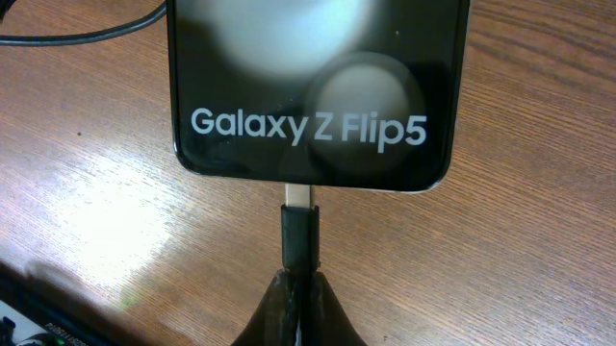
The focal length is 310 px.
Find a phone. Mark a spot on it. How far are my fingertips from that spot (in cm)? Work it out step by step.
Where the fingertips would meet: pixel (304, 286), depth ~ 9.5 cm
Phone: pixel (315, 81), depth ~ 7.4 cm
Ahead = object depth - fingertip depth = 7.4 - 9.5 = -2.1 cm
Right of the fingertips ~ 0.3 cm
Down from the fingertips ~ -5.6 cm
Distance = sqrt(ahead**2 + right**2 + down**2) = sqrt((-2.1)**2 + 0.3**2 + (-5.6)**2) = 6.0 cm
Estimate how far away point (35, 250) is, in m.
0.299
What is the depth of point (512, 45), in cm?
19.3
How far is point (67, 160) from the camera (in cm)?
28.3
